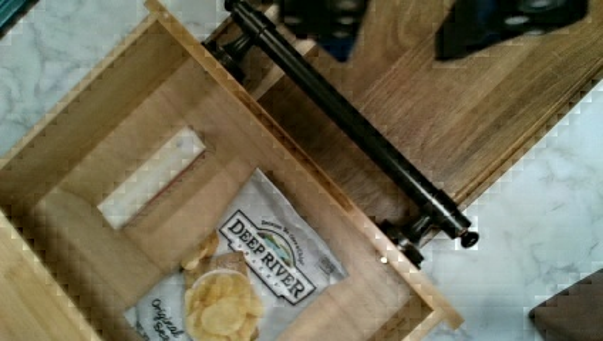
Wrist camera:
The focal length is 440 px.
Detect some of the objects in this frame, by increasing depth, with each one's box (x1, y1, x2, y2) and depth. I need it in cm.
- dark brown object: [203, 0, 478, 247]; 35.4 cm
- Deep River chip bag: [125, 169, 347, 341]; 39.1 cm
- white rectangular block: [98, 128, 205, 230]; 41.0 cm
- wooden drawer: [0, 0, 462, 341]; 44.8 cm

